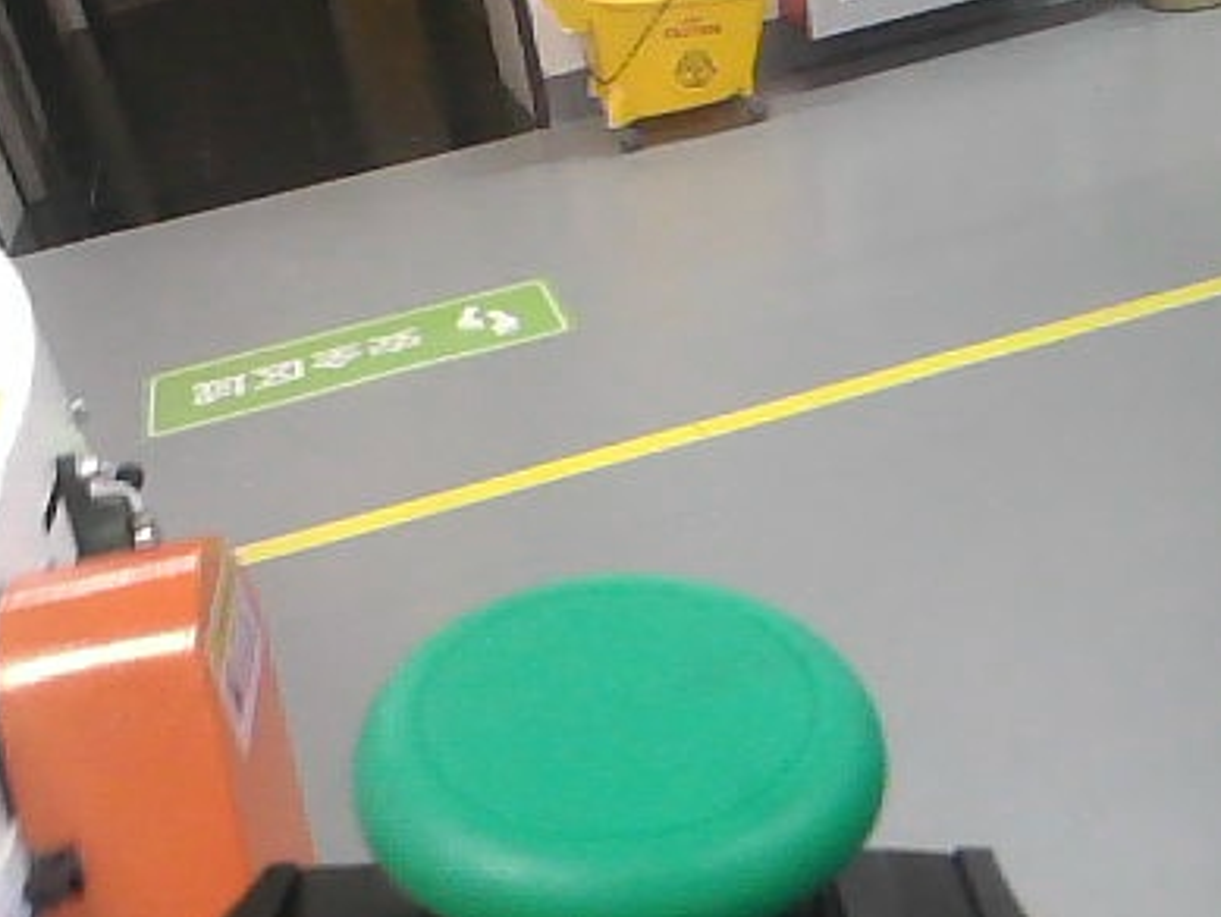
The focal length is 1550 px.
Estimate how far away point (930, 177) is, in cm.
309.8
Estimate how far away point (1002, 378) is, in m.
2.336
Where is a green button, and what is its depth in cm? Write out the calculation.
Pixel: (623, 764)
Opposite edges: (356, 766), (883, 766)
Size in pixels = 883 − 356 = 527 px
Physical size ≈ 3.7 cm
Depth = focal length × physical size ÷ size in pixels = 1550 × 3.7 ÷ 527 = 10.9 cm
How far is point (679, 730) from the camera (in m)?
0.110
